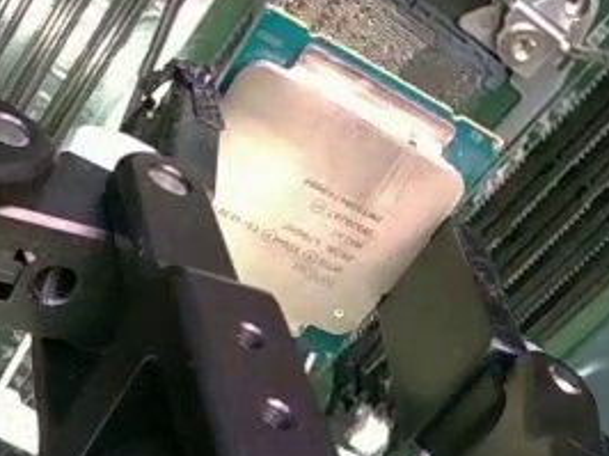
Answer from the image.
What is the depth value of the surface at column 145, row 44? Answer in a sentence. It's about 0.193 m away.
Hey, which is nearer the camera, the surface at column 17, row 454 or the surface at column 78, row 257? Answer in a sentence. The surface at column 78, row 257 is nearer.
Judging by depth only, is the surface at column 342, row 315 nearer to the viewer than the surface at column 104, row 37? Return a boolean. True
From the camera, how far is the surface at column 459, row 246? Answer in a sentence. It's 0.147 m away.
How far away does the surface at column 406, row 360 sit from the point where this was shot? Tell me briefly. About 0.146 m.
